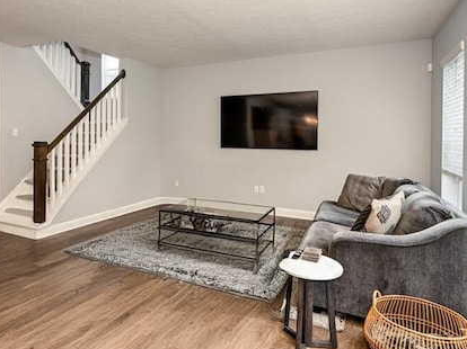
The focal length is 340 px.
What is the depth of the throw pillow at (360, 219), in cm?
267.0
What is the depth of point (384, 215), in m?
2.514
